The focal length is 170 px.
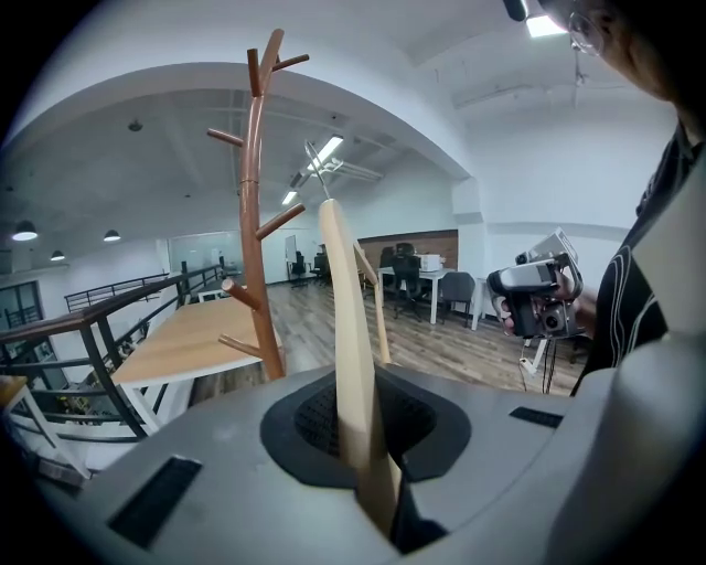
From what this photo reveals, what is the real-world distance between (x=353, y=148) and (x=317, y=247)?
412.8 centimetres

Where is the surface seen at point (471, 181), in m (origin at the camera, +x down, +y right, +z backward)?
(-1.391, 1.606, -1.835)

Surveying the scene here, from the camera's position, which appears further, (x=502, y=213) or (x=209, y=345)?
(x=502, y=213)

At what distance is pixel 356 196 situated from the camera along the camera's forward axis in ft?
13.870

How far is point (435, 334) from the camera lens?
6.629 ft

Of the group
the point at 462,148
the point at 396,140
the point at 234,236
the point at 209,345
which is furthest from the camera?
the point at 234,236

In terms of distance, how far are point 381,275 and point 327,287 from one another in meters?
2.416

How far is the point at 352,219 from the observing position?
4547 mm

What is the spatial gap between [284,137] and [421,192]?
2815mm

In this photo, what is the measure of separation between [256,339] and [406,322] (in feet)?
7.130

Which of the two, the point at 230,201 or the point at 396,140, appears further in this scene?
the point at 230,201

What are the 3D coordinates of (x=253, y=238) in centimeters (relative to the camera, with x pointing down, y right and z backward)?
(-6.9, -16.5, -23.9)

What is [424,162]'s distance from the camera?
257.5 cm

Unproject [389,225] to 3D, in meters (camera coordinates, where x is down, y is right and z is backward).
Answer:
(-1.244, 0.760, -3.557)

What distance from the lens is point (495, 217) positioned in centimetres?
183.7

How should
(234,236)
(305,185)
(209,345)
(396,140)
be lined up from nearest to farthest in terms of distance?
(209,345), (396,140), (305,185), (234,236)

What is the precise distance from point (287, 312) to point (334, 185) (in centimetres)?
398.6

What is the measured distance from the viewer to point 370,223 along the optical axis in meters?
4.051

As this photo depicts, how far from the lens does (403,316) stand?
2.689 meters

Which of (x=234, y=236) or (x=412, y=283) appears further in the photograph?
(x=234, y=236)

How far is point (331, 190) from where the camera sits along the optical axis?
16.426 ft

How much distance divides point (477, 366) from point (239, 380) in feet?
7.554

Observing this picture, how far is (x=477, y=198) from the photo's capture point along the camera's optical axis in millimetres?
1837
